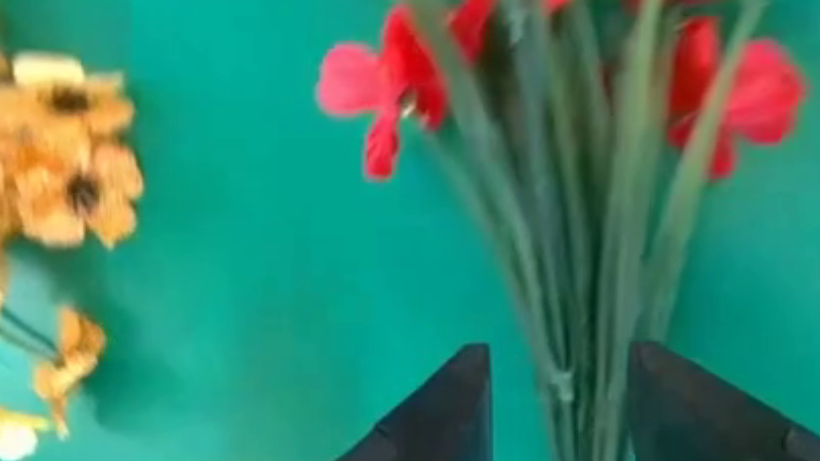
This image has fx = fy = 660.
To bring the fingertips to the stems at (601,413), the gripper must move 0.6 in to the right, 1.1 in down and 1.2 in forward.
